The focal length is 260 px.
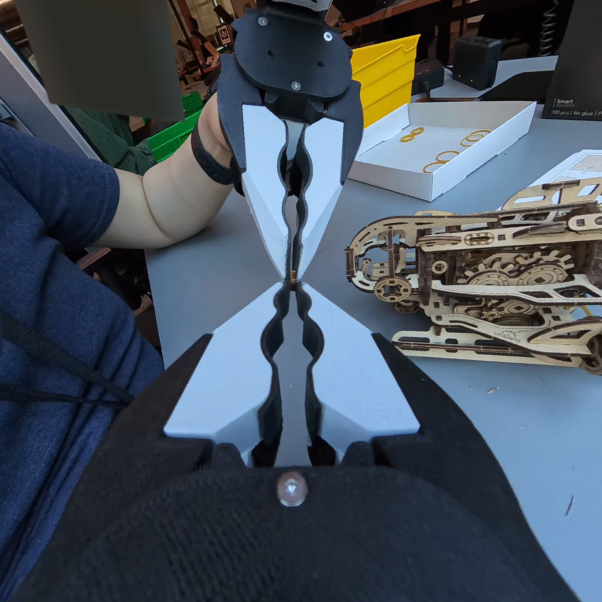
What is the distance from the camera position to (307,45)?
16.3 centimetres

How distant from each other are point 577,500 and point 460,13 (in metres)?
2.271

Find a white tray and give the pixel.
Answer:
(391, 167)

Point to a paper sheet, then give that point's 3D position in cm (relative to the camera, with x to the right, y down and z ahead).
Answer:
[586,165], at (27.1, -12.9, 25.8)

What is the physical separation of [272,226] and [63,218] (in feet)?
0.979

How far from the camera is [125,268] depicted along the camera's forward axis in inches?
36.01

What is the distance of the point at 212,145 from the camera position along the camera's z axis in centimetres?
26.6

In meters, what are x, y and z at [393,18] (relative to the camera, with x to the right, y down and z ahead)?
(0.600, -1.851, 1.770)

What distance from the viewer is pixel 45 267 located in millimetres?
229

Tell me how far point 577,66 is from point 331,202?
0.364m

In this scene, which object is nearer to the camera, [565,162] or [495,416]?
[495,416]

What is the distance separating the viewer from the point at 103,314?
0.863ft

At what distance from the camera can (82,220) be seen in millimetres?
313

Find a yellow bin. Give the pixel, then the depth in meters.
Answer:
(384, 77), 0.412 meters

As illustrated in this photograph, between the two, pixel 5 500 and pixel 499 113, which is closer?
pixel 5 500

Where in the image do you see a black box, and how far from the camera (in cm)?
(581,59), 28.9 cm

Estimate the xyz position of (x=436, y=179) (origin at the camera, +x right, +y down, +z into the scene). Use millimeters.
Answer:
(143, -129, 284)

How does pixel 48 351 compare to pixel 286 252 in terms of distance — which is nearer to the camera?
pixel 286 252

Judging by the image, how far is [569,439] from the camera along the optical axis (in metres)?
0.138

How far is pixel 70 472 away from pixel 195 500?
20.4 centimetres

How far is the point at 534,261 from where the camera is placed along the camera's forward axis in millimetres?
139
